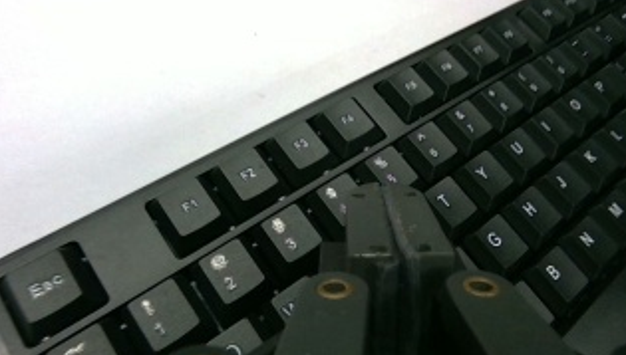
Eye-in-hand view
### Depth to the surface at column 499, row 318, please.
Around 5.9 cm.

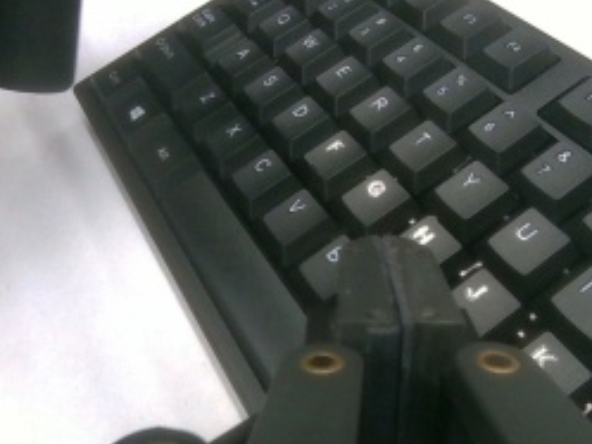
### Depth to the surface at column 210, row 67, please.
Around 18.2 cm.

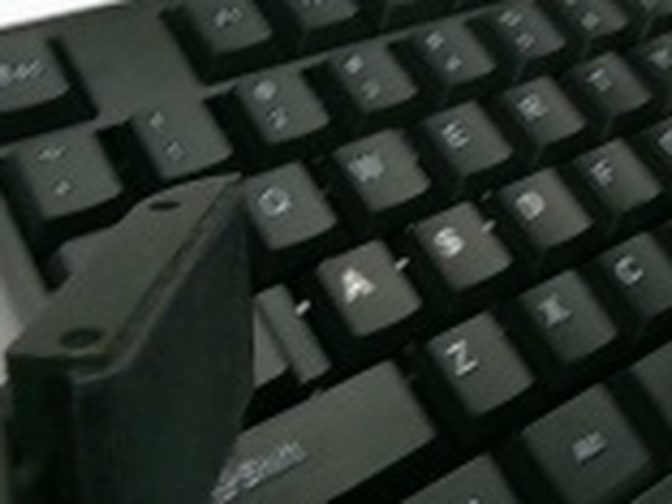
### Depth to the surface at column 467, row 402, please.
Around 14.4 cm.

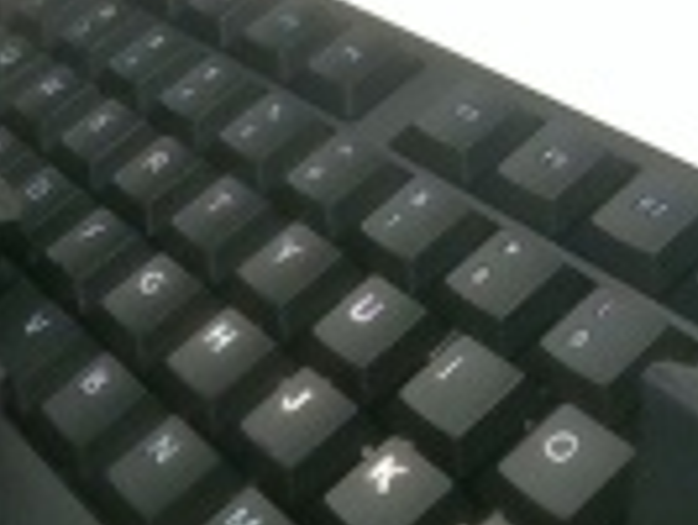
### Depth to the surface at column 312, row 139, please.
Around 20.8 cm.

